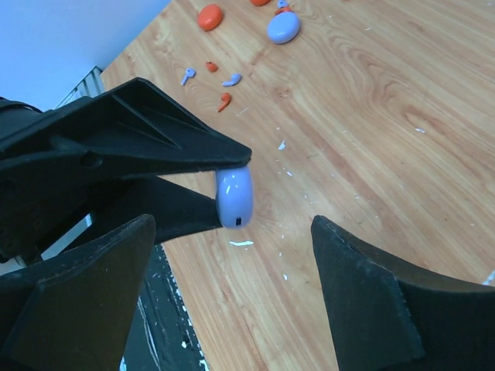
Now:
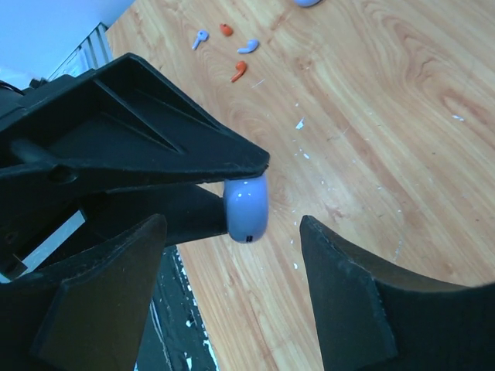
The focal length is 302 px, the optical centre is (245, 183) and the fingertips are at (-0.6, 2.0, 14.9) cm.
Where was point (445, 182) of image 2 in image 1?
[415, 188]
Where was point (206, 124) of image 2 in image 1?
[200, 128]
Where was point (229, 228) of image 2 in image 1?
[220, 214]
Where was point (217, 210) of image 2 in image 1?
[210, 208]
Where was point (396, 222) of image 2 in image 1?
[375, 227]
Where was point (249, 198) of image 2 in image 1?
[236, 188]
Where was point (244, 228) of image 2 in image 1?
[234, 211]
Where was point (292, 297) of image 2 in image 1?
[284, 308]
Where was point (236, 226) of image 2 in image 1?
[226, 210]
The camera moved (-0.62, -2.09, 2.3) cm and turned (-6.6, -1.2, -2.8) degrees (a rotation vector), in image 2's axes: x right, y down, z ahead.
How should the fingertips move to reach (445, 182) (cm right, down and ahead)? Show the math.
In image 1: (415, 188)
Lens distortion: small
Without the rotation = (415, 188) rotated by (6.6, 1.2, 2.8) degrees = (424, 162)
Parallax in x = 424 − 445 = -21 px
Pixels from centre = 424 − 245 = 179 px
Depth = (focal length × move right − pixels from centre × move ahead) ÷ parallax = (302 × (-0.62) − 179 × 2.3) ÷ (-21) = (-187.24 − 411.7) ÷ (-21) = -598.94 ÷ (-21) = 28.5 cm
Right of the camera ≈ 19.2 cm
Down from the camera ≈ -0.1 cm
From the fingertips = (right, down, depth) − fingertips = (19.2, -0.1, 28.5) − (-0.6, 2.0, 14.9) = (19.8, -2.1, 13.6) cm
Would closing now pinch that exact spot? no
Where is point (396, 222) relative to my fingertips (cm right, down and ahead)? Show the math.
In image 1: (375, 227)
Lens distortion: small
Without the rotation = (375, 227) rotated by (6.6, 1.2, 2.8) degrees = (380, 199)
Parallax in y = 199 − 222 = -23 px
Pixels from centre = 199 − 183 = 16 px
Depth = (focal length × move down − pixels from centre × move ahead) ÷ parallax = (302 × (-2.09) − 16 × 2.3) ÷ (-23) = (-631.18 − 36.8) ÷ (-23) = -667.98 ÷ (-23) = 29.0 cm
Right of the camera ≈ 14.7 cm
Down from the camera ≈ 3.7 cm
From the fingertips = (right, down, depth) − fingertips = (14.7, 3.7, 29.0) − (-0.6, 2.0, 14.9) = (15.3, 1.7, 14.1) cm
Would closing now pinch that exact spot? no
